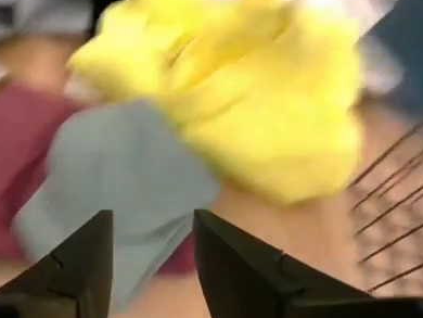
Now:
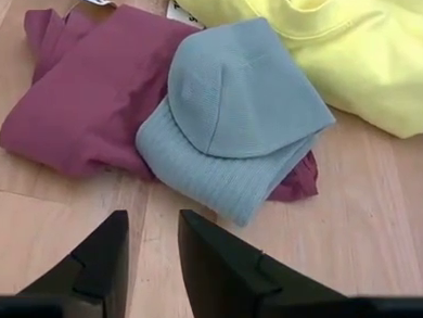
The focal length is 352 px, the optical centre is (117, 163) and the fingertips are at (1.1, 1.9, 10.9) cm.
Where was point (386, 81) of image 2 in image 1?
[270, 154]
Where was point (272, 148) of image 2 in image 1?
[156, 225]
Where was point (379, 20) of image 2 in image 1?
[261, 96]
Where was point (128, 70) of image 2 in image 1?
[10, 151]
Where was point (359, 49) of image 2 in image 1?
[242, 124]
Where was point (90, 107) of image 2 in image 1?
out of view
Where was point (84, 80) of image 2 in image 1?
out of view
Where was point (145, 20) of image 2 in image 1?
[31, 100]
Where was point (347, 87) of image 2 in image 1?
[232, 160]
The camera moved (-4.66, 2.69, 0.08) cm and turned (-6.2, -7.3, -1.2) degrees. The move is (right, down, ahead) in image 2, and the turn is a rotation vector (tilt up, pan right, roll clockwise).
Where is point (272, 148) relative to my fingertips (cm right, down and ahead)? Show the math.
Same point in image 1: (156, 225)
Lens distortion: small
Without the rotation = (156, 225) rotated by (6.2, 7.3, 1.2) degrees = (201, 188)
Shift in x = 201 − 272 = -71 px
Pixels from centre = 201 − 117 = 84 px
Depth = (focal length × move right − pixels from centre × move ahead) / shift = (352 × (-4.66) − 84 × 0.08) / (-71) = (-1640.32 − 6.72) / (-71) = -1647.04 / (-71) = 23.2 cm
Right of the camera = (x − centre x) × depth / focal length = (272 − 117) × 23.2 / 352 = 10.2 cm
Down from the camera = (y − centre y) × depth / focal length = (148 − 163) × 23.2 / 352 = -1.0 cm
Offset = (right, down, depth) − fingertips = (10.2, -1.0, 23.2) − (1.1, 1.9, 10.9) = (9.1, -2.9, 12.3) cm
Between the fingers? no
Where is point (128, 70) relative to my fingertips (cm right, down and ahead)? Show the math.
Same point in image 1: (10, 151)
Lens distortion: small
Without the rotation = (10, 151) rotated by (6.2, 7.3, 1.2) degrees = (57, 112)
Shift in x = 57 − 128 = -71 px
Pixels from centre = 57 − 117 = -60 px
Depth = (focal length × move right − pixels from centre × move ahead) / shift = (352 × (-4.66) − (-60) × 0.08) / (-71) = (-1640.32 − (-4.8)) / (-71) = -1635.52 / (-71) = 23.0 cm
Right of the camera = (x − centre x) × depth / focal length = (128 − 117) × 23.0 / 352 = 0.7 cm
Down from the camera = (y − centre y) × depth / focal length = (70 − 163) × 23.0 / 352 = -6.1 cm
Offset = (right, down, depth) − fingertips = (0.7, -6.1, 23.0) − (1.1, 1.9, 10.9) = (-0.4, -8.0, 12.1) cm
Between the fingers? no
